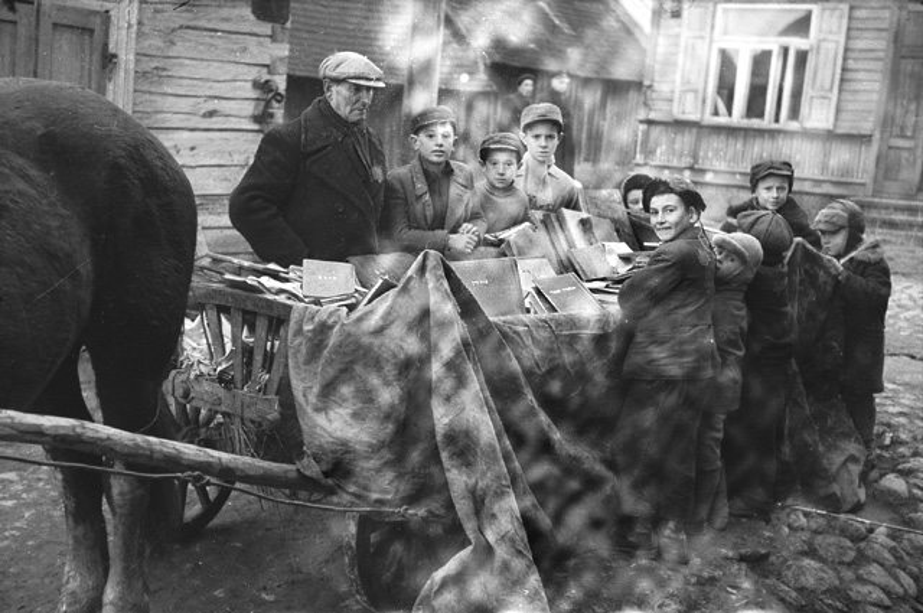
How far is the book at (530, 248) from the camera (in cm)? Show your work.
Edges: (504, 246), (562, 266)
Real size: about 32.7 cm
Size in the image = sqrt((562 - 504)^2 + (266 - 246)^2) = 61 px
Focal length: about 990 px
Distance = focal length * real size / size in the image = 990 * 32.7 / 61 = 530.7 cm
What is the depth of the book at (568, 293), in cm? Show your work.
Edges: (534, 283), (602, 307)
Real size: about 33.1 cm
Size in the image = sqrt((602 - 534)^2 + (307 - 283)^2) = 72 px
Distance = focal length * real size / size in the image = 990 * 33.1 / 72 = 455.1 cm
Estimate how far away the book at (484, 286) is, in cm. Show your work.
Edges: (453, 269), (518, 269)
Real size: about 29.1 cm
Size in the image = 518 - 453 = 65 px
Distance = focal length * real size / size in the image = 990 * 29.1 / 65 = 443.2 cm
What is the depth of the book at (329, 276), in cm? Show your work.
Edges: (301, 278), (356, 278)
Real size: about 22.9 cm
Size in the image = 356 - 301 = 55 px
Distance = focal length * real size / size in the image = 990 * 22.9 / 55 = 412.2 cm
